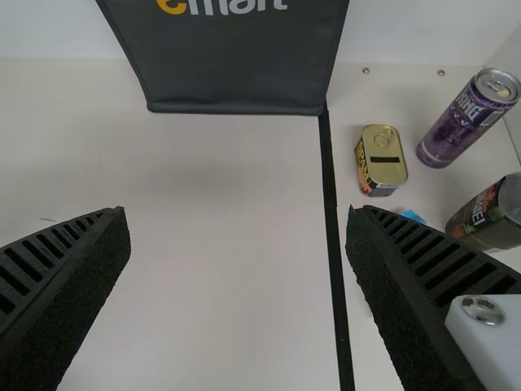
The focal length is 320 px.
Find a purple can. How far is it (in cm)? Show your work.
Location: (492, 91)
Endpoints: (451, 102), (482, 133)
Apparent size = √((482 − 451)² + (133 − 102)²) = 44 px
True size ≈ 5.7 cm
Distance = focal length × true size ÷ apparent size = 320 × 5.7 ÷ 44 = 41.5 cm
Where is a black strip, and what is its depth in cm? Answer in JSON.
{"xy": [326, 151], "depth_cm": 51.5}
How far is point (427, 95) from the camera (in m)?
0.572
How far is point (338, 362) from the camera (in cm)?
38.8
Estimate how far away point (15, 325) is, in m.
0.064
